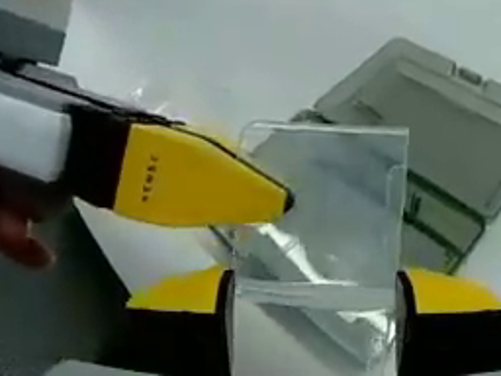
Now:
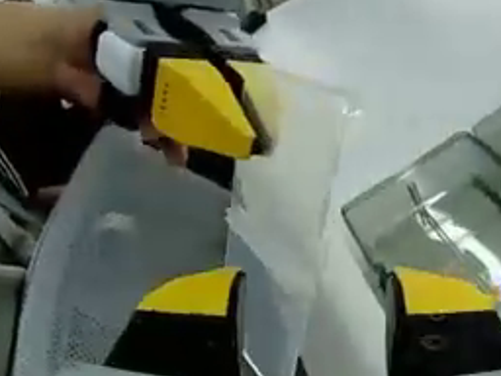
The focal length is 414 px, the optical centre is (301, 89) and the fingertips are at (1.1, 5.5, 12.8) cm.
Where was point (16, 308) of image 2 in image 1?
out of view
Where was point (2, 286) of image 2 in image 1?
out of view
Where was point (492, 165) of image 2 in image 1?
[338, 139]
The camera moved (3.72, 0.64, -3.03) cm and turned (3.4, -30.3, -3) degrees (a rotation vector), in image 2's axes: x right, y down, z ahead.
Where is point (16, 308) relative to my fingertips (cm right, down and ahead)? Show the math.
In image 1: out of view, so can't triangulate
Estimated depth ≈ 18.7 cm
Right of the camera ≈ -18.0 cm
Down from the camera ≈ 13.8 cm
Offset = (right, down, depth) - fingertips = (-18.0, 13.8, 18.7) - (1.1, 5.5, 12.8) = (-19.1, 8.3, 5.9) cm
Between the fingers? no
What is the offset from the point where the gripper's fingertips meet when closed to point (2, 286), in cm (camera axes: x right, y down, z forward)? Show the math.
In image 1: out of view, so can't triangulate
Estimated depth ≈ 18.7 cm
Right of the camera ≈ -18.8 cm
Down from the camera ≈ 12.4 cm
Offset = (right, down, depth) - fingertips = (-18.8, 12.4, 18.7) - (1.1, 5.5, 12.8) = (-19.9, 6.9, 5.9) cm
Between the fingers? no
